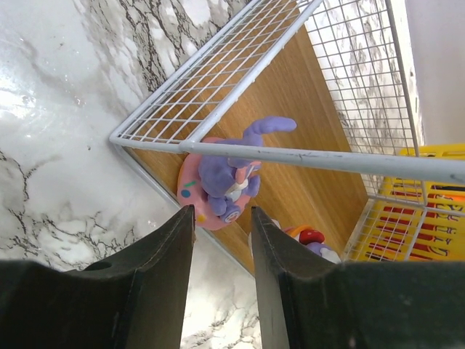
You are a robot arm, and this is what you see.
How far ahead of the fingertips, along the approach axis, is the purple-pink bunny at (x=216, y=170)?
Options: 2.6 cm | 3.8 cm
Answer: 2.6 cm
